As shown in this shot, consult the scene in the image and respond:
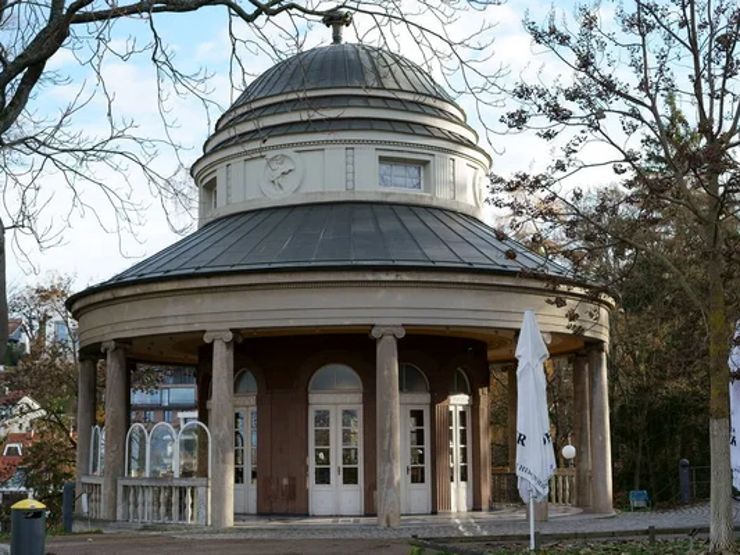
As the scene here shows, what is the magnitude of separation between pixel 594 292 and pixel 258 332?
8.82 m

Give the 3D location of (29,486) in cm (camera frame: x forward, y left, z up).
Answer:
(3913, 1267, -779)

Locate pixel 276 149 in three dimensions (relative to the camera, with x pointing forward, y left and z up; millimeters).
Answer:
(26203, 2317, 3199)

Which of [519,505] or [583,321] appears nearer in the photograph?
[583,321]

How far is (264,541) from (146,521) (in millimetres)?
4579

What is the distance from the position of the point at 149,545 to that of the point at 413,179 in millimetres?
12258

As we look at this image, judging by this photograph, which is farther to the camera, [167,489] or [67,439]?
[67,439]

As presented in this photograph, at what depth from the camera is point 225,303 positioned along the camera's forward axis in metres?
21.4

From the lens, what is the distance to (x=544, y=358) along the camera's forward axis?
16129 millimetres

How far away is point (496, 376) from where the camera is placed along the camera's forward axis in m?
44.1

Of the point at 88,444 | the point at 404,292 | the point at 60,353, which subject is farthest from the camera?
the point at 60,353

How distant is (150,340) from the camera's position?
24.2m

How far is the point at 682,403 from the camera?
116 ft

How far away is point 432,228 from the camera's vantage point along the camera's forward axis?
24386mm

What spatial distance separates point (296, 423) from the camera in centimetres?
2400

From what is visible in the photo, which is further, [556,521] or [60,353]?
[60,353]

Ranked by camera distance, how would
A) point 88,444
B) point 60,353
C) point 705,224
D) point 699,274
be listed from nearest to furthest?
1. point 705,224
2. point 88,444
3. point 699,274
4. point 60,353

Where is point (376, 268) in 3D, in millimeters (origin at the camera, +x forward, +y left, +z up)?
(20861, -137, 179)

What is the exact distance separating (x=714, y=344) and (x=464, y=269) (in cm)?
733

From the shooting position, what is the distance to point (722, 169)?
46.5 feet

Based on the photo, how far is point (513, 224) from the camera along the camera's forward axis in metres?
17.0

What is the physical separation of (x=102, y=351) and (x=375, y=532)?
890cm

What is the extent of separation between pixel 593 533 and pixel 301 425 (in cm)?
884
